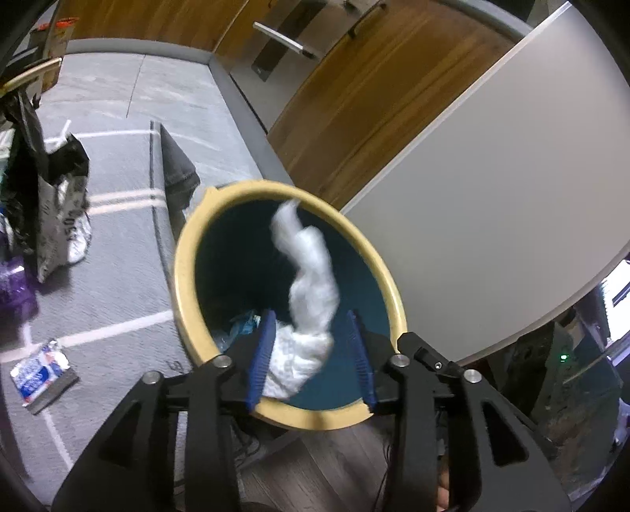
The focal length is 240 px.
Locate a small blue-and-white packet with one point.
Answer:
[39,370]

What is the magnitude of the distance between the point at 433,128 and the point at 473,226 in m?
0.143

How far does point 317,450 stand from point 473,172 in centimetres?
53.4

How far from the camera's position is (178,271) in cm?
14.6

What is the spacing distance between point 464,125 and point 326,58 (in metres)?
0.476

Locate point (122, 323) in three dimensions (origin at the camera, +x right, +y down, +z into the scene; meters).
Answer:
(-0.134, 0.046, 0.128)

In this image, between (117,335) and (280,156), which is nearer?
(117,335)

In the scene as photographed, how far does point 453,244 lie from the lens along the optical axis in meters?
0.280

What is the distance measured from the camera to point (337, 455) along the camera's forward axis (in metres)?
0.374

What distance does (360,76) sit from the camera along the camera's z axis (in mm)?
438

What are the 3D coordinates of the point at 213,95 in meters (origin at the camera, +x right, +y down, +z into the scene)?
(-0.465, -0.771, 0.888)

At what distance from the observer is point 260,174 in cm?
73.5

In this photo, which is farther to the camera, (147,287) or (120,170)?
(120,170)

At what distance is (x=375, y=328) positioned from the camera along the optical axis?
292 mm

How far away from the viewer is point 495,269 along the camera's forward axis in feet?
0.792

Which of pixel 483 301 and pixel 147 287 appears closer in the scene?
pixel 147 287

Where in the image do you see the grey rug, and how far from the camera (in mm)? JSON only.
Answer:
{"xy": [118, 236], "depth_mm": 156}

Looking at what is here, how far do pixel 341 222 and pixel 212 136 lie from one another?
0.655 meters

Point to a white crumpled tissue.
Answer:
(310,292)

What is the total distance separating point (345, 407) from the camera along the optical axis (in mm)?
168

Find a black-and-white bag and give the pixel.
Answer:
[58, 204]

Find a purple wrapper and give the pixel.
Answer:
(14,288)
